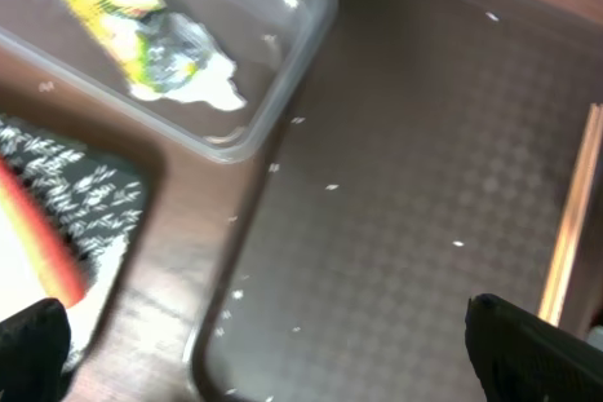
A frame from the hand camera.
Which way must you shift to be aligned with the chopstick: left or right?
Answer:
right
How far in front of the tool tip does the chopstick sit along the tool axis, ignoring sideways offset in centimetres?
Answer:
approx. 23.5 cm
